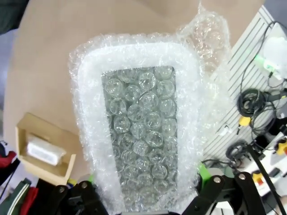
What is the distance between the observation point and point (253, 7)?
1.146 ft

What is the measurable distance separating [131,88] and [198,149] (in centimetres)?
5.3

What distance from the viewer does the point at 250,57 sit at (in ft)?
1.857

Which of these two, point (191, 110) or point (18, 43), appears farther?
point (18, 43)

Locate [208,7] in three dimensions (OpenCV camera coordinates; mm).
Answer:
(173, -283, 361)

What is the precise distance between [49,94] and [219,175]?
534mm

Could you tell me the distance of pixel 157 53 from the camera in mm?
79

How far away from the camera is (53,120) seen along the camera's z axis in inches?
20.70

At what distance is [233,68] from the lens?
1.958 feet

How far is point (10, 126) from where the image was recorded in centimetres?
53.4

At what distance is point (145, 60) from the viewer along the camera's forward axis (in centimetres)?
7.9

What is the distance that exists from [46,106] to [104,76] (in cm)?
52.5

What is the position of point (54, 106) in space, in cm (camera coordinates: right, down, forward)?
(-30.8, -1.2, 49.8)

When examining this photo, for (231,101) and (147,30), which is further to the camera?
(231,101)

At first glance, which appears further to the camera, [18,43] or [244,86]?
[244,86]

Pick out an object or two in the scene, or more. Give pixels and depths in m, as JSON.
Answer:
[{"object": "wrapped clock", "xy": [139, 134], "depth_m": 0.087}]

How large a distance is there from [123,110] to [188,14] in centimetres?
41.0

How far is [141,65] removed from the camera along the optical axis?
3.12 inches
